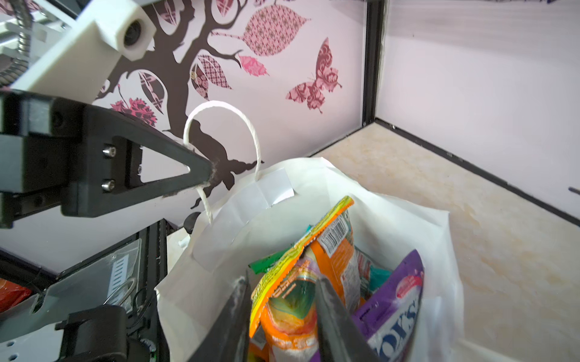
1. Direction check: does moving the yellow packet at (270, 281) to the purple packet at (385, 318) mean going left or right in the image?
right
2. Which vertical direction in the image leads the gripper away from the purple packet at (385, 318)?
up
